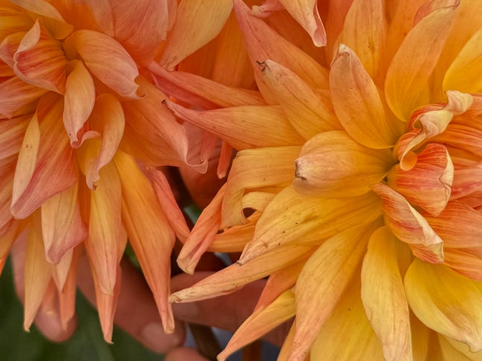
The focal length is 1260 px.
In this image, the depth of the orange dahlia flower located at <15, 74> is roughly 39.7 centimeters.
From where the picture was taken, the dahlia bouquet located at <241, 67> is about 40.0 centimeters away.
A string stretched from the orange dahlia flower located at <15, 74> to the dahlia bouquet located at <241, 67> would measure 7.2 centimeters.
